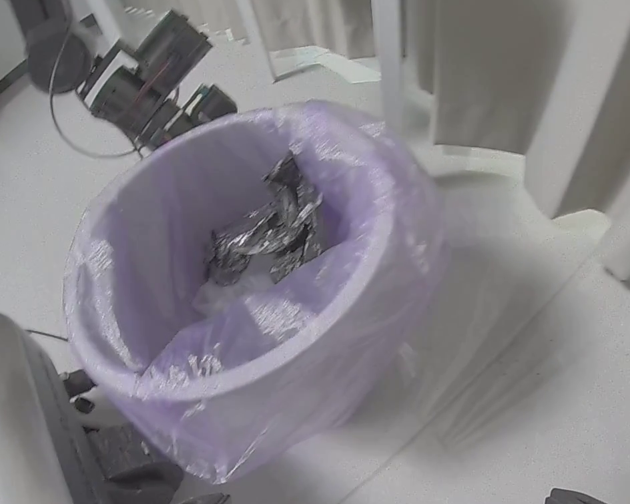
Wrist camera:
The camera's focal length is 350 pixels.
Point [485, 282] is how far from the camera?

40.3 cm.

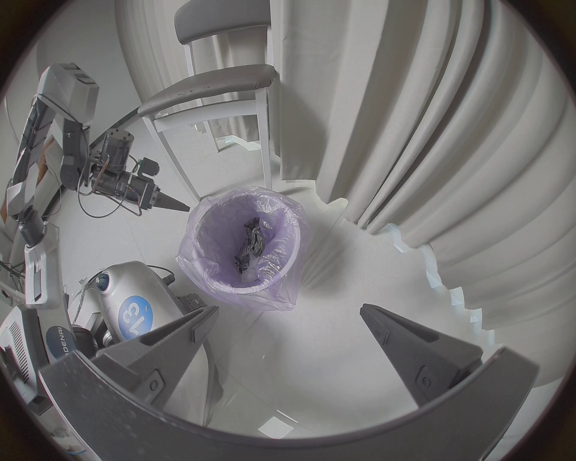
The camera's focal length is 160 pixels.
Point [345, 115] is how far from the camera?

32.4 cm.

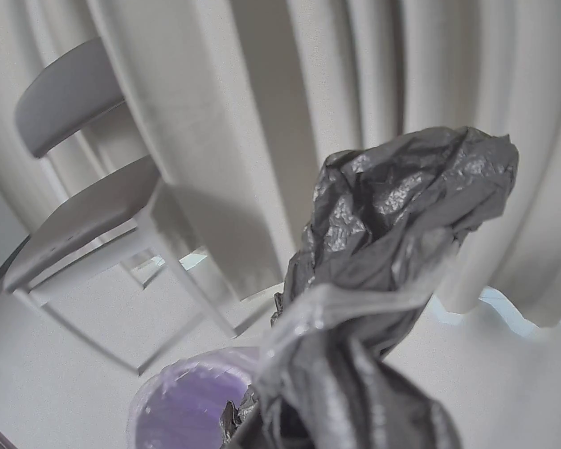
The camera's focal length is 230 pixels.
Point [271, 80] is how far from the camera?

28.0 cm.

